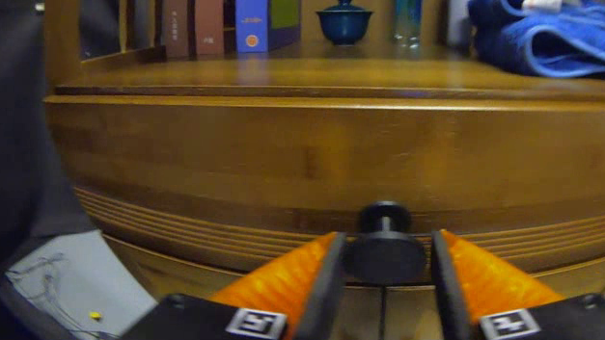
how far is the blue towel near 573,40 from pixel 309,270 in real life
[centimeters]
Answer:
21.1 centimeters
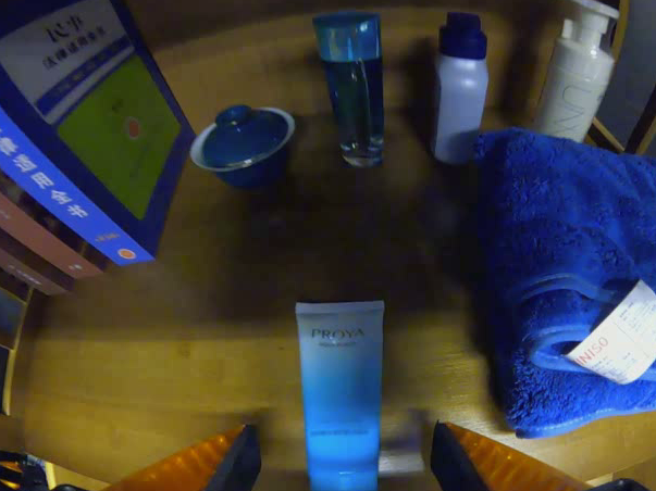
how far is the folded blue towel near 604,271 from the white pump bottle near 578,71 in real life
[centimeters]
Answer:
15.9 centimeters
